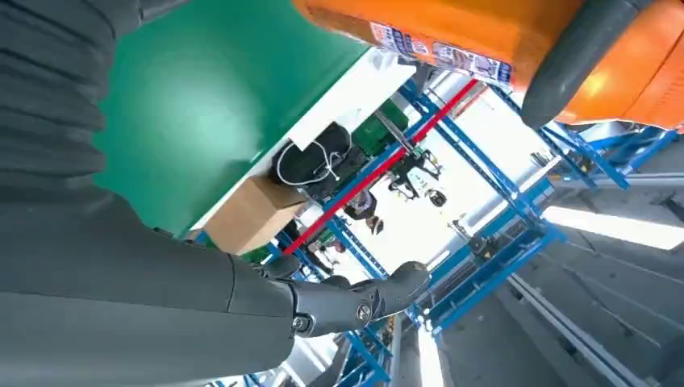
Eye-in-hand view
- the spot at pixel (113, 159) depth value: 0.461 m
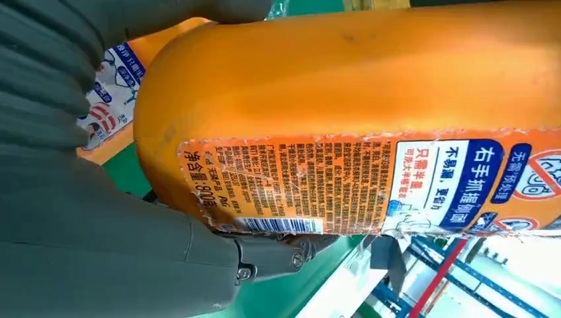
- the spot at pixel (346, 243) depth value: 0.704 m
